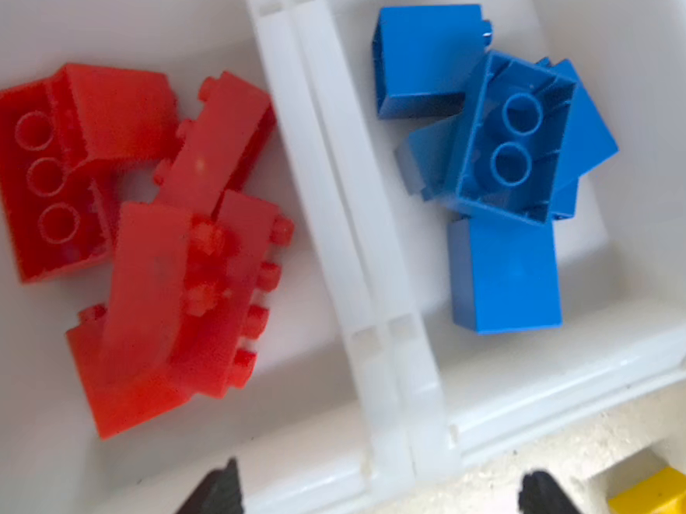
(1) Report the depth value at the small blue brick at (510, 127). Give it in inches. Return JSON.
Solution: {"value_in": 6.6}
(2) please estimate depth for the yellow lego at (660, 512)
Give it in inches. Return JSON.
Solution: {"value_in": 7.8}
(3) What width must the gripper clear to close on the small blue brick at (510, 127)? Give it in inches. Return JSON.
Solution: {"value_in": 1.3}
